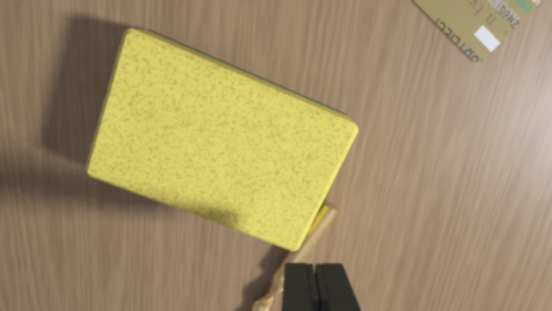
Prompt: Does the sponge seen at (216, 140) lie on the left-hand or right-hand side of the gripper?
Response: The lateral correction needed for the sponge seen at (216, 140) is to the left.

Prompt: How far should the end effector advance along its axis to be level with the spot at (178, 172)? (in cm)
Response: The fingertips would draw even with the spot at (178, 172) after a forward move of 3.1 centimeters.

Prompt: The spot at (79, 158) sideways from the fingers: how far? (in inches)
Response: For the fingers to line up with the spot at (79, 158), the hand should shift 4.3 inches left.

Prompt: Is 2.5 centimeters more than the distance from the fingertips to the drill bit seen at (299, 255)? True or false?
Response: False.

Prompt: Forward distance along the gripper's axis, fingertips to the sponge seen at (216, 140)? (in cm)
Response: Counting only the direction the gripper points, the sponge seen at (216, 140) is ahead of the jaw tips by 3.1 centimeters.

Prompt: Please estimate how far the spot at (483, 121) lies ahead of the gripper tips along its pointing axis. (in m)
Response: The approach depth from the fingertips to the spot at (483, 121) is about 0.056 meters.

